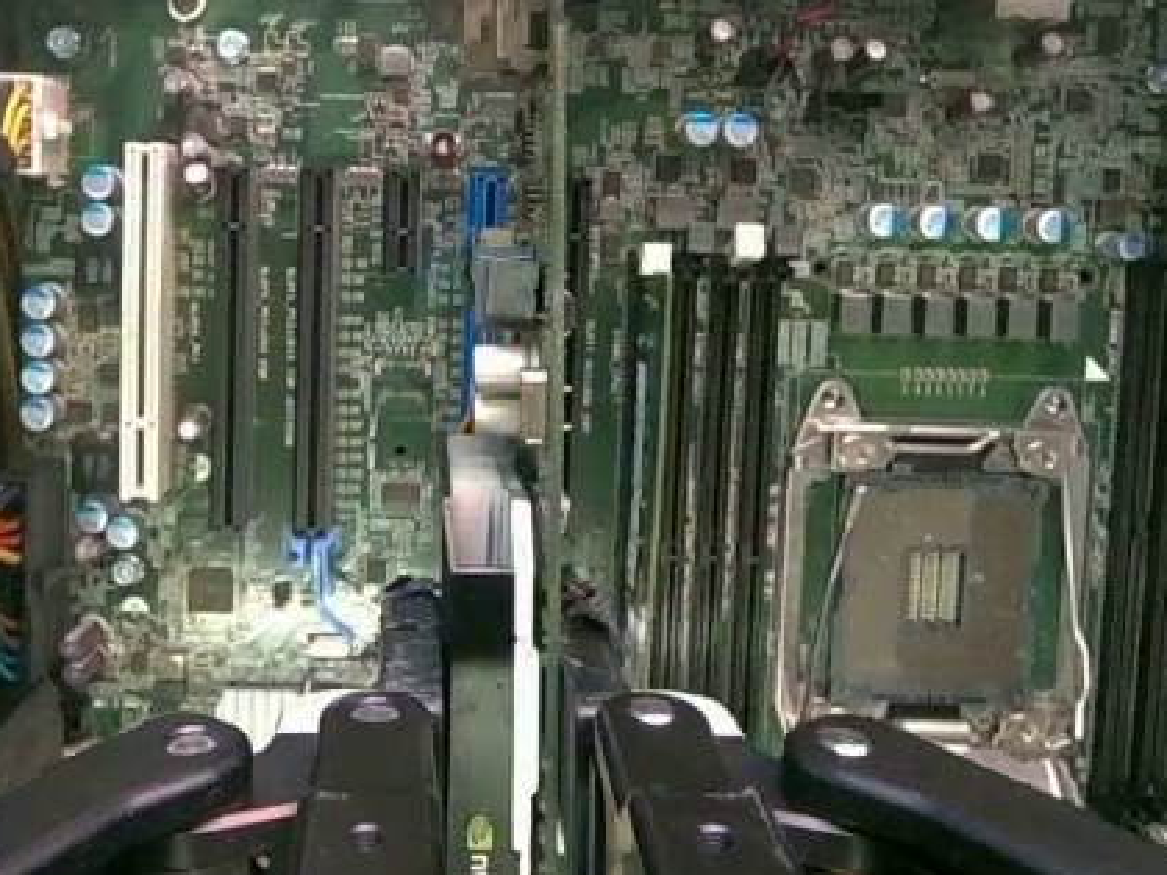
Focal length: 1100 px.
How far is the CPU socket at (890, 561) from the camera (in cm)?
26.9
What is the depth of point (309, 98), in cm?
26.8
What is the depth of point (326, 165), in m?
0.27
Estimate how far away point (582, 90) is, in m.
0.27
